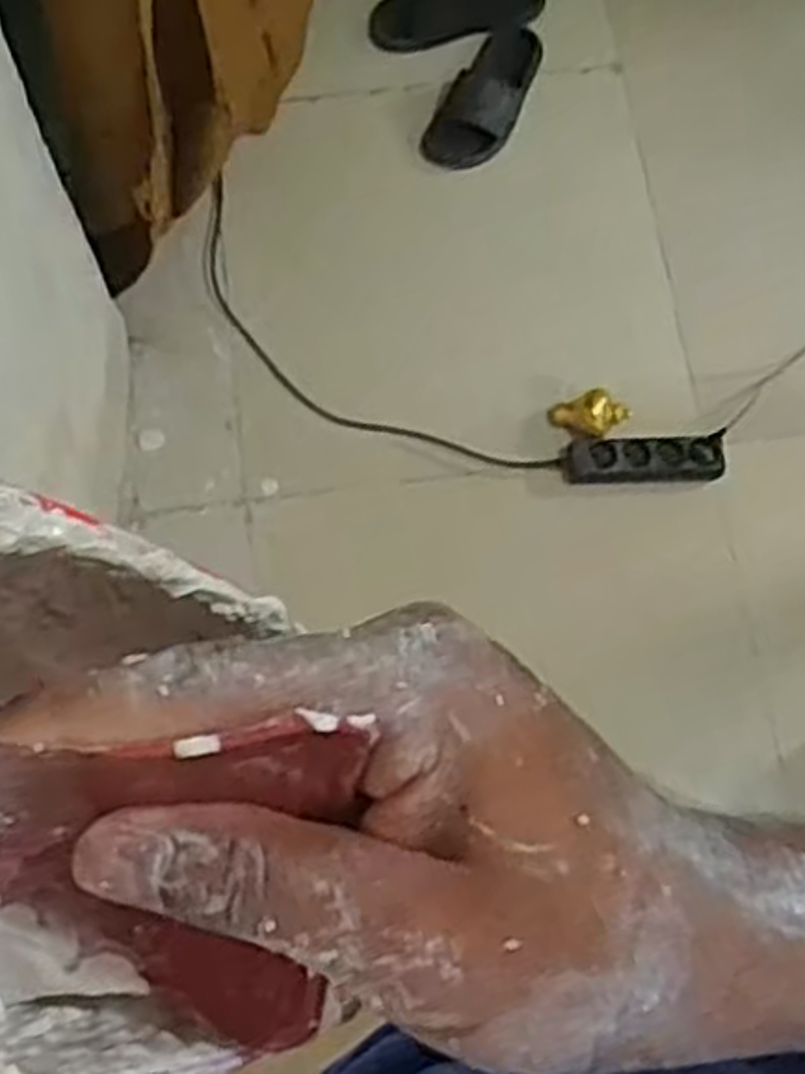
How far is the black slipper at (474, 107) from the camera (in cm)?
172.4
